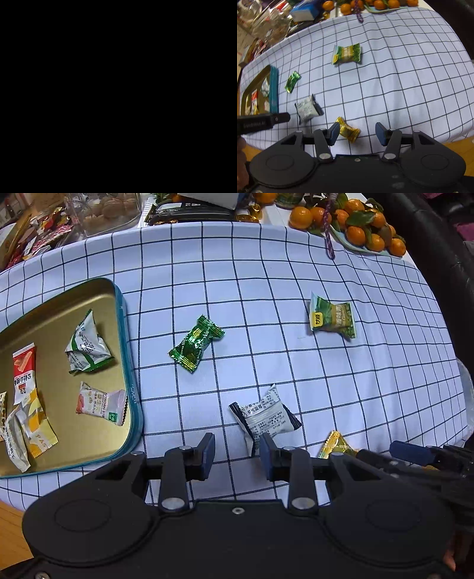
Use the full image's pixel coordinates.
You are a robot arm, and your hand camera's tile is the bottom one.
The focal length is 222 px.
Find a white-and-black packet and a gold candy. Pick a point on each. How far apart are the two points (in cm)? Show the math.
White-and-black packet: pixel (263, 416), depth ≈ 20.1 cm
Gold candy: pixel (335, 445), depth ≈ 21.9 cm
Offset across the image ≈ 9.0 cm
Depth offset = 21.9 − 20.1 = 1.8 cm
Total distance = √(offset across the image² + depth offset²) = √(9.0² + 1.8²) = 9.2 cm
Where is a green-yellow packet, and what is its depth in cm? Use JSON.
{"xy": [332, 317], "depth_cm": 23.6}
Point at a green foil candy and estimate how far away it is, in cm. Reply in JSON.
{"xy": [195, 342], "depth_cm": 21.9}
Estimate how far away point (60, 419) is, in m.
0.19
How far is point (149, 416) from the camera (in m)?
0.21
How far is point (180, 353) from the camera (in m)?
0.22
